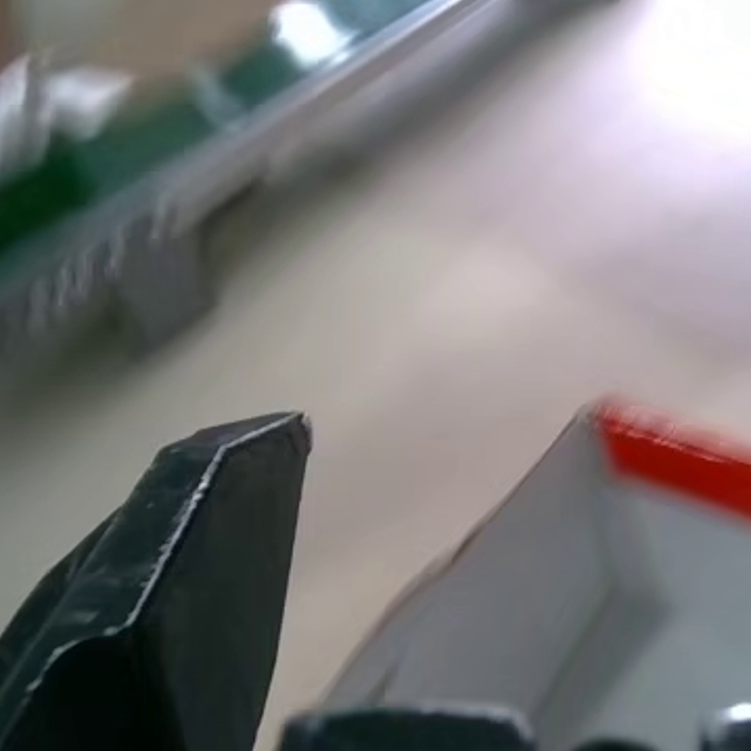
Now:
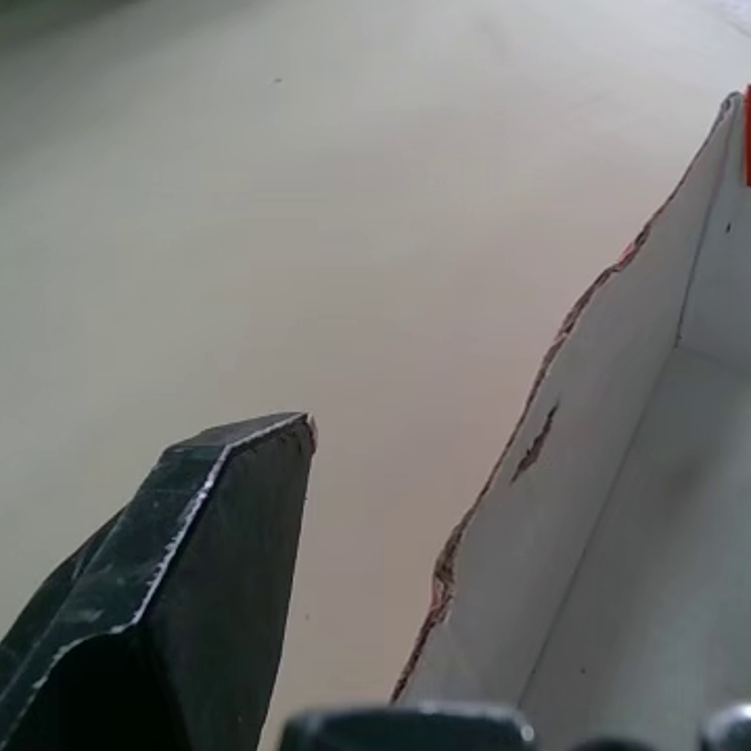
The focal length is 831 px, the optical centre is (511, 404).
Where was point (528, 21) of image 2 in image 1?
[459, 351]
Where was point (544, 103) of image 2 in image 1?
[472, 439]
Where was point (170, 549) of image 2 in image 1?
on the gripper
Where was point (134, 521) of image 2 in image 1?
on the gripper
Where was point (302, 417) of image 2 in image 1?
on the gripper
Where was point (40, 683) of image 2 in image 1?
on the gripper
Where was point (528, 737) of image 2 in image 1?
on the gripper
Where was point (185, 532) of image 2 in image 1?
on the gripper
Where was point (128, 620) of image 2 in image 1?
on the gripper
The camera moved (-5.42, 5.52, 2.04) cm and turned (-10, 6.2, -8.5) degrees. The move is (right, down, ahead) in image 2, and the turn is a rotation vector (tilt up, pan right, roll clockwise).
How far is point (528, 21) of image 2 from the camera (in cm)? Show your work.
Same point in image 1: (459, 351)
Lens distortion: small
With the camera's turn undone = (459, 351) rotated by (10, -6.2, 8.5) degrees = (385, 187)
Shift in y = 187 - 21 = 166 px
Pixels from centre = 187 - 404 = -217 px
Depth = (focal length · move down - pixels from centre · move ahead) / shift = (831 · 5.52 - (-217) · 2.04) / 166 = (4587.12 - (-442.68)) / 166 = 5029.8 / 166 = 30.3 cm
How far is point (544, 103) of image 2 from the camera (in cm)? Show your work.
Same point in image 1: (472, 439)
Lens distortion: small
With the camera's turn undone = (472, 439) rotated by (10, -6.2, 8.5) degrees = (386, 280)
Shift in y = 280 - 103 = 177 px
Pixels from centre = 280 - 404 = -124 px
Depth = (focal length · move down - pixels from centre · move ahead) / shift = (831 · 5.52 - (-124) · 2.04) / 177 = (4587.12 - (-252.96)) / 177 = 4840.08 / 177 = 27.3 cm
